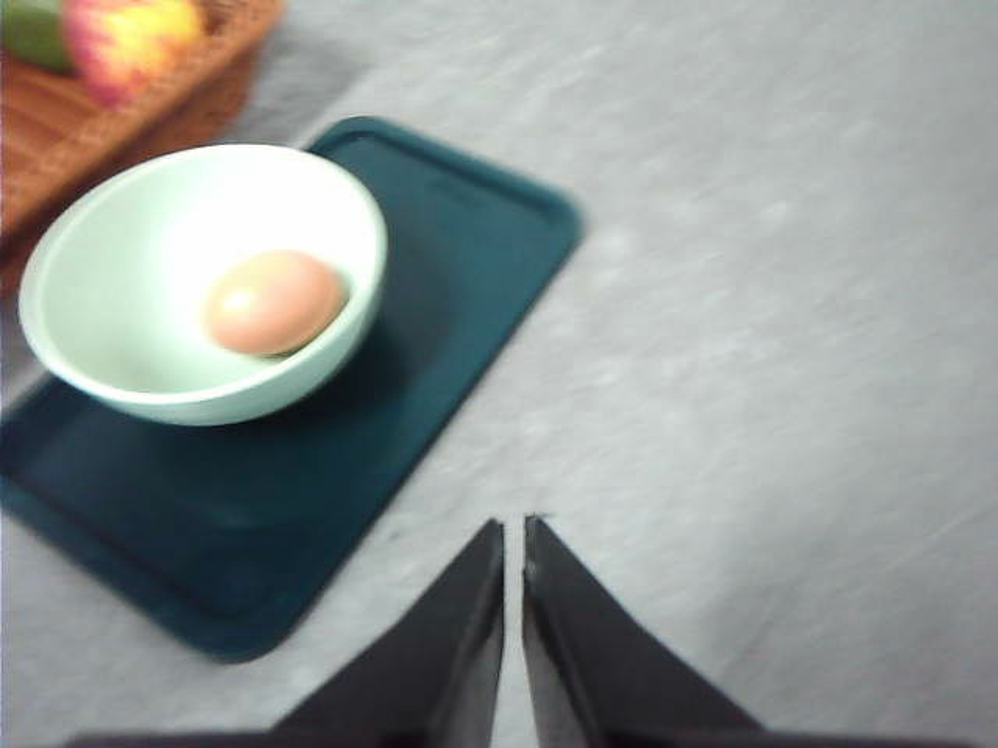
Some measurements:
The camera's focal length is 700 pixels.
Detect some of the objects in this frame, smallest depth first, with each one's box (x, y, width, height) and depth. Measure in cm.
1. dark green tray: [0, 118, 580, 543]; 27.8 cm
2. brown egg: [203, 251, 143, 104]; 28.9 cm
3. light green bowl: [19, 145, 368, 280]; 29.2 cm
4. red yellow fruit: [64, 0, 143, 106]; 34.7 cm
5. brown wicker basket: [0, 0, 282, 296]; 39.2 cm

